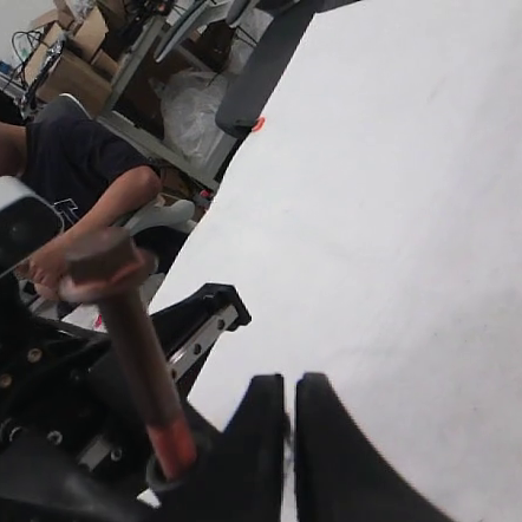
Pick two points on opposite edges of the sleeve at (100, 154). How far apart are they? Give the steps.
Actual span ≈ 10.7 cm
Edges: (89, 170), (114, 134)
Apparent span = √((114 − 89)² + (170 − 134)²) = 44 px
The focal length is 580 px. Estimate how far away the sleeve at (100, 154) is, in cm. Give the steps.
Depth = focal length × actual span ÷ apparent span = 580 × 10.7 ÷ 44 = 141.0 cm
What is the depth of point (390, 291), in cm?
41.6
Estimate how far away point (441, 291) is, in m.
0.38
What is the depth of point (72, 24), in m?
2.46
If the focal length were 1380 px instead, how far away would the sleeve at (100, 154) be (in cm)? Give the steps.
Depth = focal length × actual span ÷ apparent span = 1380 × 10.7 ÷ 44 = 335.6 cm
